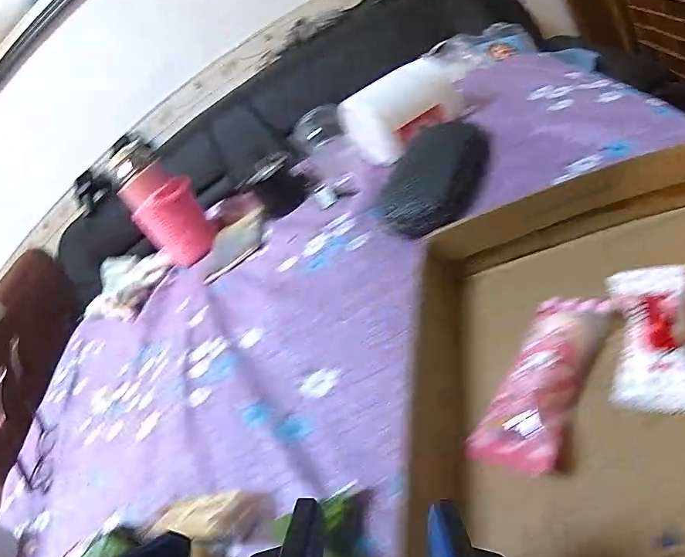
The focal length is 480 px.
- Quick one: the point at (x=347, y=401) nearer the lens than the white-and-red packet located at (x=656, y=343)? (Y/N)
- N.
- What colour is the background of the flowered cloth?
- The flowered cloth has a purple background.
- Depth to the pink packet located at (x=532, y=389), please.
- 184 mm.
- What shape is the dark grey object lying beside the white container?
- It is a long, rounded shape, like a stretched oval.
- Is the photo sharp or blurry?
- The photo is rather blurry, with smeared edges on many of the objects.
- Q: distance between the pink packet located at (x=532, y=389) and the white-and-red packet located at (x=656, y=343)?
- 61 mm.
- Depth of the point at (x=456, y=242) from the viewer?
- 286 mm.
